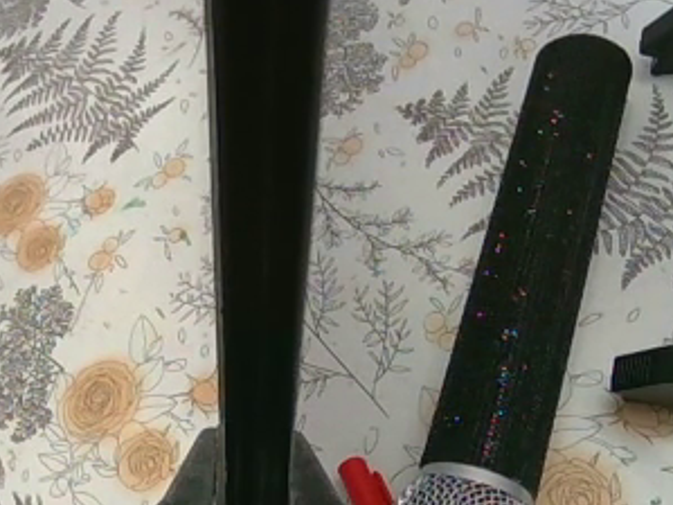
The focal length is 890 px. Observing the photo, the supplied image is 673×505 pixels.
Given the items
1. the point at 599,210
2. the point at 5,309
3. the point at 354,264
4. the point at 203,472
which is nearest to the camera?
the point at 203,472

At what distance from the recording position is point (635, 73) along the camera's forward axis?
0.390m

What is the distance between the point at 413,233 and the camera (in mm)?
381

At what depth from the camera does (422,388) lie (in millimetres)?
341

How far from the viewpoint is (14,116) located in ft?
1.695

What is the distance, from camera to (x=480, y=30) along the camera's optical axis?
433 millimetres

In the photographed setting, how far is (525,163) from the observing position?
1.108 feet

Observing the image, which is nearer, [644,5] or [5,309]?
[644,5]

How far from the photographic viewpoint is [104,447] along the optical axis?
1.219 ft

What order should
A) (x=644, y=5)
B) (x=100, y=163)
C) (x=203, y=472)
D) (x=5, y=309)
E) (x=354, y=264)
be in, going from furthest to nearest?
(x=100, y=163) → (x=5, y=309) → (x=644, y=5) → (x=354, y=264) → (x=203, y=472)

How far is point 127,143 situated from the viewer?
0.472 metres

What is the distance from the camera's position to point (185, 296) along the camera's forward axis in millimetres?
402

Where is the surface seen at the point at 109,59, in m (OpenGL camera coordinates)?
(-0.132, 0.111, -0.516)

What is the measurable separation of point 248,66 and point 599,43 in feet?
1.060

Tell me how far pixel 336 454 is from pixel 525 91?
0.598 ft

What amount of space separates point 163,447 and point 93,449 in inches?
1.37

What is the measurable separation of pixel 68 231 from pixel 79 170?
0.040 metres

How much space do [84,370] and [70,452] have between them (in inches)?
1.56

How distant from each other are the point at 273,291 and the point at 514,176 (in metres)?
0.273

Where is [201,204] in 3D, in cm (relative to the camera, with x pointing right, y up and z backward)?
(-6.6, 2.3, -43.0)

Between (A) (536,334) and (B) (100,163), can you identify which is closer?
(A) (536,334)

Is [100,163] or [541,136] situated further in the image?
[100,163]

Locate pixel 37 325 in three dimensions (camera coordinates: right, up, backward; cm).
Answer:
(-14.7, -3.6, -42.3)
